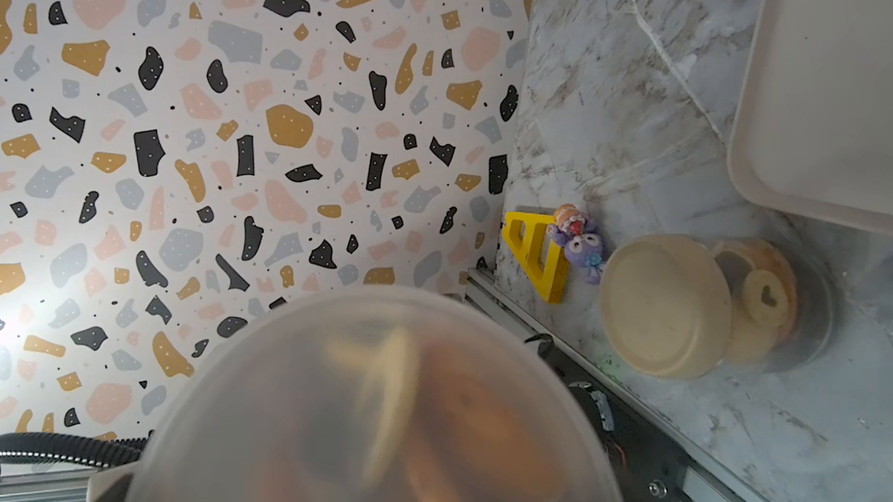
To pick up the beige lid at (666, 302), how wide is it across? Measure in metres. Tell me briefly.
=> Width-wise, the beige lid at (666, 302) comes in at 0.08 metres.
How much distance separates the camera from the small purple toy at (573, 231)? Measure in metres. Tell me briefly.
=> Measured from the camera, the small purple toy at (573, 231) is 0.50 metres away.
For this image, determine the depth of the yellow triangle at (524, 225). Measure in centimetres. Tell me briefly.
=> The yellow triangle at (524, 225) sits 63 centimetres from the camera.
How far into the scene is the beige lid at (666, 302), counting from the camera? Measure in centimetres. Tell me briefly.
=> The beige lid at (666, 302) appears at a camera distance of 29 centimetres.
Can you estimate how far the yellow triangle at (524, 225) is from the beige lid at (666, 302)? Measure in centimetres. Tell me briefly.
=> Straight-line distance, the beige lid at (666, 302) to the yellow triangle at (524, 225): 34 centimetres.
